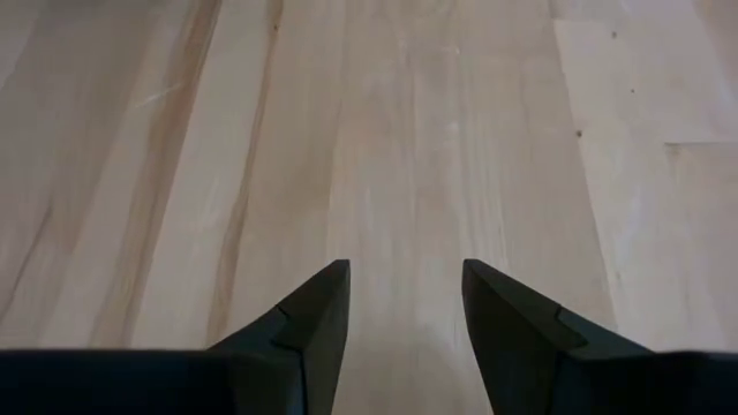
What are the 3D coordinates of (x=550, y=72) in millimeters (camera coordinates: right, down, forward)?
(113, -85, 233)

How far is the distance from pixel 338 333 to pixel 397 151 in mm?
145

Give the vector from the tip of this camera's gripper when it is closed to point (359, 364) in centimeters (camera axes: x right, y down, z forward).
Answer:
(-1.6, 5.4, 6.5)

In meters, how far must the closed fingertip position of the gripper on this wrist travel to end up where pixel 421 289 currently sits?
0.081

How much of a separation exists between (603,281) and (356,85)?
0.176 meters

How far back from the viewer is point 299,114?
231mm

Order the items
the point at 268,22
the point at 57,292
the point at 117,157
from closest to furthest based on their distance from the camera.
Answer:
the point at 57,292 → the point at 117,157 → the point at 268,22

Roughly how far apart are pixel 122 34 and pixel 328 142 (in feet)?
0.605

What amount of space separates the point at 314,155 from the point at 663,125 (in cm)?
20.2

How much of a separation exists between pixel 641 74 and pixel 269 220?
240 mm

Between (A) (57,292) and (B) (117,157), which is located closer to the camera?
(A) (57,292)

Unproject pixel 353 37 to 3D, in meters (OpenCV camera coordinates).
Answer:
(-0.011, -0.116, 0.254)

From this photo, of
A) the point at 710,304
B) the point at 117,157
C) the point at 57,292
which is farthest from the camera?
the point at 117,157

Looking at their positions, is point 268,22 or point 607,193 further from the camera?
point 268,22

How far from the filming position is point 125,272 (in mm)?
198

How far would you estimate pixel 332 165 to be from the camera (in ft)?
0.709

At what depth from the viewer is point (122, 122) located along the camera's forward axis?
23.8 centimetres

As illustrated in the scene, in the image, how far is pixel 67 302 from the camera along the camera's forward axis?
194mm

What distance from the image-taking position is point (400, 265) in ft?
0.626

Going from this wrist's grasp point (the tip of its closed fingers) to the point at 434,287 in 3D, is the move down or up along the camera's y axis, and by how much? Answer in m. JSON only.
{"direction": "down", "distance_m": 0.020}

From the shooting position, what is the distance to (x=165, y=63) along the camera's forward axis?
10.05 inches

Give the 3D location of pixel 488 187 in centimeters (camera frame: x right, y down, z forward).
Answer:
(6.5, -1.2, 20.5)

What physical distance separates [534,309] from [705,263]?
17.1 centimetres

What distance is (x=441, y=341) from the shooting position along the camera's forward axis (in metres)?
0.175

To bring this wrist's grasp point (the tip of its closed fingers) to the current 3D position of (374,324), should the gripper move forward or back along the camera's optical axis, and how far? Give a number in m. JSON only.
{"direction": "forward", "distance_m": 0.071}

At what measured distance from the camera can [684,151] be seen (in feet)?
0.675
